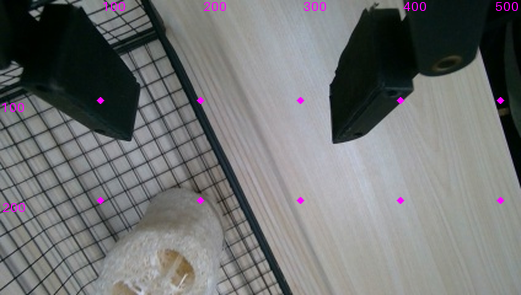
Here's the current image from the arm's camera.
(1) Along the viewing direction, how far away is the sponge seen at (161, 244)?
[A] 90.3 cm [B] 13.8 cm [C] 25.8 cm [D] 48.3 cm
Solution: B
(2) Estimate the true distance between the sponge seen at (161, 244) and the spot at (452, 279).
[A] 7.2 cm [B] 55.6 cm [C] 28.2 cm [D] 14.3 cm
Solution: C
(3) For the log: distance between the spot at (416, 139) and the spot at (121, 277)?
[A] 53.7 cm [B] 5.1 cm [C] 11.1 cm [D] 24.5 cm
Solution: D
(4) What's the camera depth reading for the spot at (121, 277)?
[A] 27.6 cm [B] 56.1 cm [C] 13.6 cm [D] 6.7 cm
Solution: C
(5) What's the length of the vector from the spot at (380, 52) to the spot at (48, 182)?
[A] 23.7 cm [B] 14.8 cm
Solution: A
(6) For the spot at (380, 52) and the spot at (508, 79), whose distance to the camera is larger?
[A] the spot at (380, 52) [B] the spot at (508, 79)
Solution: B
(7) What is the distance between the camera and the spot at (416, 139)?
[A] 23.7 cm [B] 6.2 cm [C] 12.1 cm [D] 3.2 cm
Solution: A
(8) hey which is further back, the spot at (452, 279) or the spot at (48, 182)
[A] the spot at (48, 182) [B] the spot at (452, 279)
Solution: B
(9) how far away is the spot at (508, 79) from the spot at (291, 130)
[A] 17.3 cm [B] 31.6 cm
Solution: B
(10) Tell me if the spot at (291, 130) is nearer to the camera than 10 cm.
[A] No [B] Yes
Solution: A
